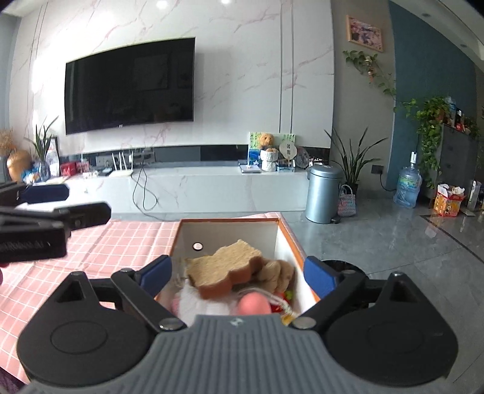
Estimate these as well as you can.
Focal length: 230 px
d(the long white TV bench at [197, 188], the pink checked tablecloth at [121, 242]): 113.6 centimetres
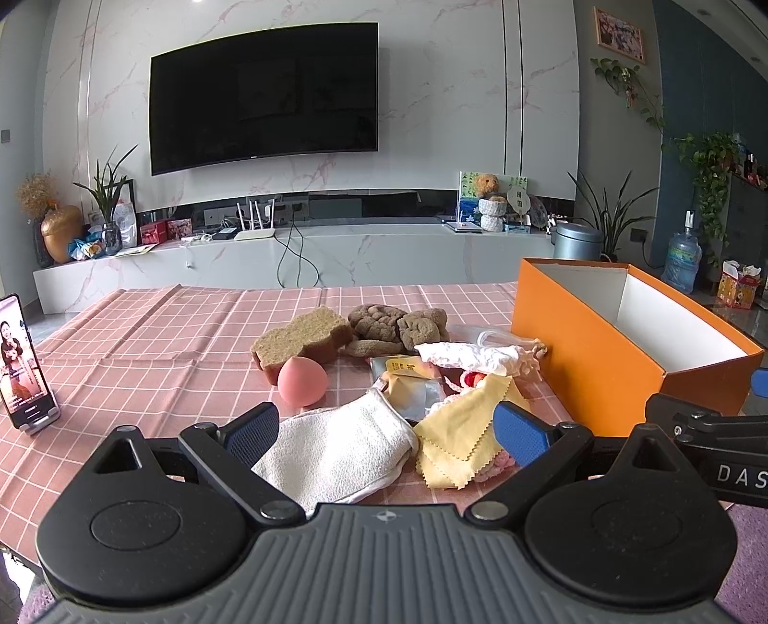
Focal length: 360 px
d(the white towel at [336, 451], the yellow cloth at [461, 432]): 10.7 centimetres
